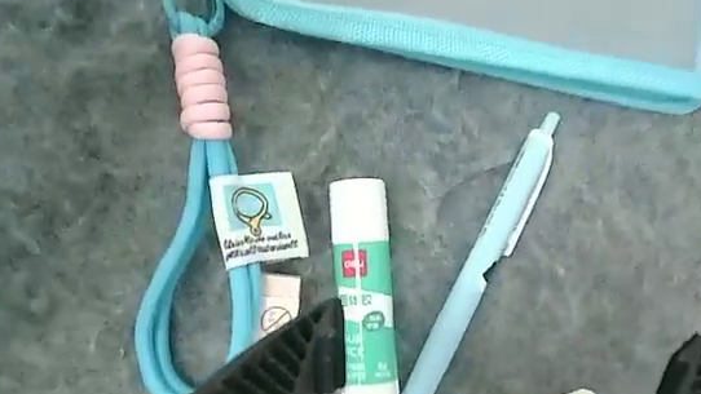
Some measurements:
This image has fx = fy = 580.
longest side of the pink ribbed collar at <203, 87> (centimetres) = 3.5
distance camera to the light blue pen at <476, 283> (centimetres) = 21.4
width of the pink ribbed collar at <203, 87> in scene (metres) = 0.016
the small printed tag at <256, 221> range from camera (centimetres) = 18.9
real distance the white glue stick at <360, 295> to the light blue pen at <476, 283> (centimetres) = 4.6
